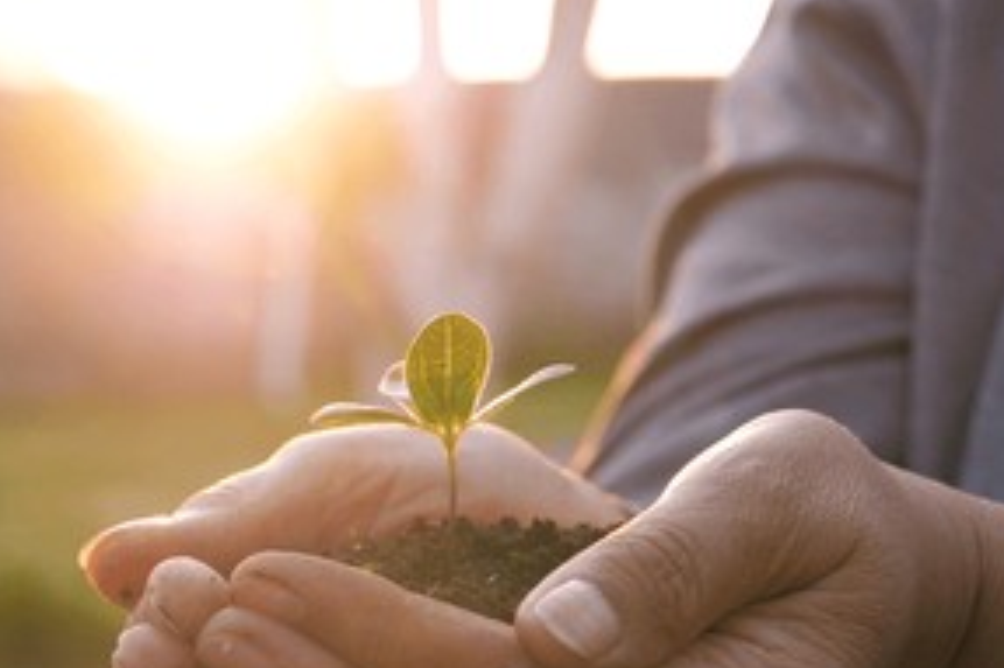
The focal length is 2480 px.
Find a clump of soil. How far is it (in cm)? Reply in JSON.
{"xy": [474, 561], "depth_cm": 54.9}
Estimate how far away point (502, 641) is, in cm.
50.3
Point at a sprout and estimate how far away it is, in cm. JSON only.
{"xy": [439, 389], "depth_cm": 55.7}
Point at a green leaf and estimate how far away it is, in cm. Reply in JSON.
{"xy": [449, 372], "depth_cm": 55.6}
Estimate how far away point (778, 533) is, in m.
0.52
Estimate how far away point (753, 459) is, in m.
0.52
